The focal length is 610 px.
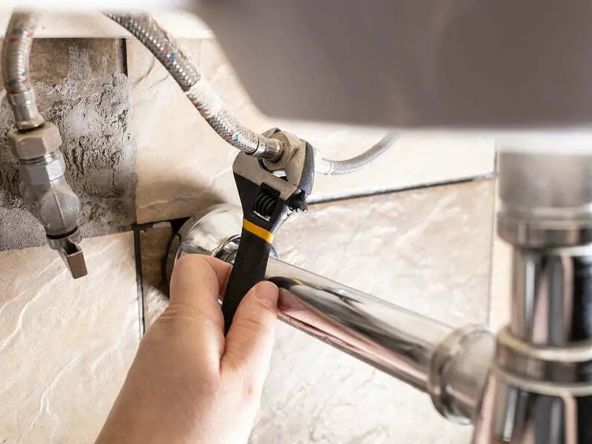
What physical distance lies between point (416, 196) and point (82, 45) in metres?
0.31

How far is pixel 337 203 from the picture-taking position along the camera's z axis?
0.51 metres

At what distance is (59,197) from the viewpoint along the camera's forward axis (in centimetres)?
32

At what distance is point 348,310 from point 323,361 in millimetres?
238

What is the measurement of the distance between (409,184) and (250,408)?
29cm

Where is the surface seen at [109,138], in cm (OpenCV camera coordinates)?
(-12, -5, 40)

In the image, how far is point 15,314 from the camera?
0.40m

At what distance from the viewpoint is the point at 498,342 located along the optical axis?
214mm

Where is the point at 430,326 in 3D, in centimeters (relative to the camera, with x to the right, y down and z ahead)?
(6, 5, 28)

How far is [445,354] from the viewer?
259mm

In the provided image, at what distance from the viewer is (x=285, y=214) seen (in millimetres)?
375

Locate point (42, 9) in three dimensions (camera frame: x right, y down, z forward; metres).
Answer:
(-0.10, -0.09, 0.25)

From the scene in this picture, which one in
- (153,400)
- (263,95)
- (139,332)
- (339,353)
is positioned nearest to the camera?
(263,95)

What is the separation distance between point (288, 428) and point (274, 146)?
271mm

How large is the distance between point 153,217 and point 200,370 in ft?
0.52

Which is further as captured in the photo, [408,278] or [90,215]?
[408,278]

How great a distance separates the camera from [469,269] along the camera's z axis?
0.61 meters

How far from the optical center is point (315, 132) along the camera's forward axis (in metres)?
0.48

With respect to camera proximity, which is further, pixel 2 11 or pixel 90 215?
pixel 90 215

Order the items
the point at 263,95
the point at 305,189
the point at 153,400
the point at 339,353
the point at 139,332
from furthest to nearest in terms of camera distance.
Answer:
the point at 339,353 → the point at 139,332 → the point at 305,189 → the point at 153,400 → the point at 263,95

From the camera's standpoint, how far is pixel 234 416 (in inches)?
12.4

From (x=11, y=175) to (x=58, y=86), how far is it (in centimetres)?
6

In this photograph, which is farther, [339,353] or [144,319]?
[339,353]
